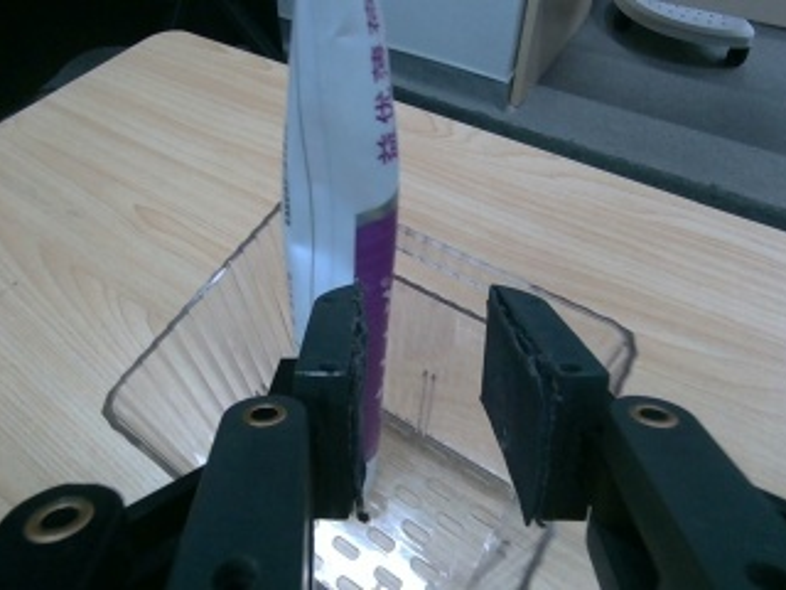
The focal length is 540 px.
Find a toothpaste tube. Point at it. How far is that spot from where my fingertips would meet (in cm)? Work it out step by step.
Where the fingertips would meet: pixel (422, 325), depth ≈ 11.2 cm
Toothpaste tube: pixel (342, 141), depth ≈ 13.3 cm
Ahead = object depth − fingertip depth = 13.3 − 11.2 = 2.1 cm
Right of the fingertips ≈ -1.8 cm
Down from the fingertips ≈ -4.5 cm
Straight-line distance = √(ahead² + right² + down²) = √(2.1² + (-1.8)² + (-4.5)²) = 5.3 cm
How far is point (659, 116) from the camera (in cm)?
138.6
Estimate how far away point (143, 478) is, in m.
0.23
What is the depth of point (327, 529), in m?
0.21
